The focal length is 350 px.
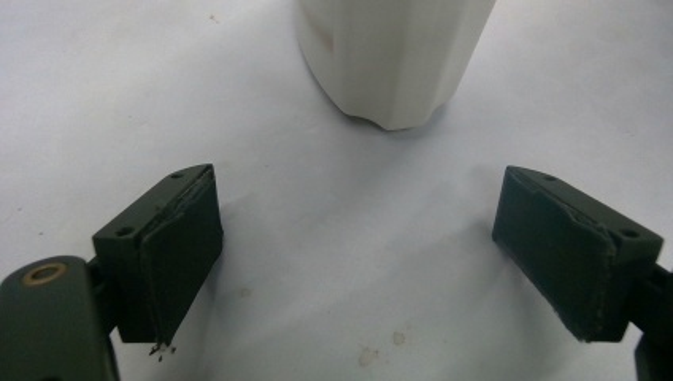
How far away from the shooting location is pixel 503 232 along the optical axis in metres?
0.094

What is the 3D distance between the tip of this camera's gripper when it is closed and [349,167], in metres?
0.011

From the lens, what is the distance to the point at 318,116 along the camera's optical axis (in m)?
0.121

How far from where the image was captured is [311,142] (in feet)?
0.382

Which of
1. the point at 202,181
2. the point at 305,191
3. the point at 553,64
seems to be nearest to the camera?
the point at 202,181

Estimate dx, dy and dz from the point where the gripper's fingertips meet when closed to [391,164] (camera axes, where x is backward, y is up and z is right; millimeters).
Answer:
(-2, 11, 8)

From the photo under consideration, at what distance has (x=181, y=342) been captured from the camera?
0.292 feet

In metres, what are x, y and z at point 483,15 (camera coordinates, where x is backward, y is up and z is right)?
(-0.089, 0.045, 0.038)

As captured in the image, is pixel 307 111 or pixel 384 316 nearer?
pixel 384 316

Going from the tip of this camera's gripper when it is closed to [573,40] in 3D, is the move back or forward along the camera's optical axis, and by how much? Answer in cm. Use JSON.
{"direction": "forward", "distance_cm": 3.0}

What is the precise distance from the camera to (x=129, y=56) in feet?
0.433

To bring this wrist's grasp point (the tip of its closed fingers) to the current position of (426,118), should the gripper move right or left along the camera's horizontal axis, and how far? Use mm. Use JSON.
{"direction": "right", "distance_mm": 19}

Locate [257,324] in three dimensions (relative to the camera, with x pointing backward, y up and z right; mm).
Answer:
(-91, -35, -21)

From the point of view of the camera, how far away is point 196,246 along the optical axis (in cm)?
7.8

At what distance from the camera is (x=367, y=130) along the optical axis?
4.68 inches

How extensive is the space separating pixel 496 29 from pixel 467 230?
93 mm

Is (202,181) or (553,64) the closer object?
(202,181)

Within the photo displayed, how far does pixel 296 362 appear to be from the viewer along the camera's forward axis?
87mm

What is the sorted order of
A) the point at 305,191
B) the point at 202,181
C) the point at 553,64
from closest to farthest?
the point at 202,181
the point at 305,191
the point at 553,64

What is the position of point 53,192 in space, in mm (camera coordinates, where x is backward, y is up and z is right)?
(-106, -1, -88)

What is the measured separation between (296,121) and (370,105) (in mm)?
27

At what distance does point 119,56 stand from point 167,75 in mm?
22

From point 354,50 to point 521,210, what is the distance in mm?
59

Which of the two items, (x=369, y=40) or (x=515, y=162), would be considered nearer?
(x=369, y=40)

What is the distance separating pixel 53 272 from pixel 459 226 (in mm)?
98

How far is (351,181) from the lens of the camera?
4.34 inches

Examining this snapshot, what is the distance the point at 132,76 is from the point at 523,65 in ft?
0.490
